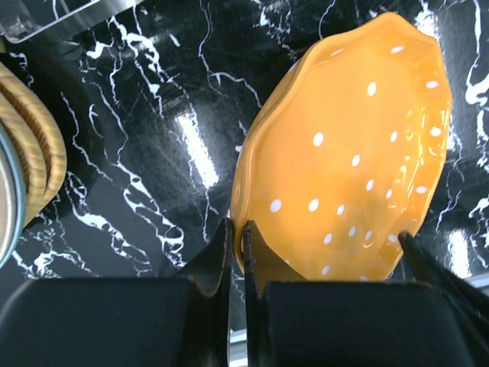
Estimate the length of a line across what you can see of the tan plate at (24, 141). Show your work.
True size: about 7.4 cm
Edge pixels: (10, 103), (41, 199)
Size in pixels = sqrt((41 - 10)^2 + (199 - 103)^2) = 101 px
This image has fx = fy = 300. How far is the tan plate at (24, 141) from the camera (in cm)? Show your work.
Depth = focal length * true size / size in pixels = 300 * 7.4 / 101 = 22.0 cm
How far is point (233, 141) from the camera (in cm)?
24.8
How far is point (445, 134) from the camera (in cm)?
20.0
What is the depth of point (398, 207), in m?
0.23
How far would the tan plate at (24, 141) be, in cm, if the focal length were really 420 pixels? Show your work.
Depth = focal length * true size / size in pixels = 420 * 7.4 / 101 = 30.8 cm
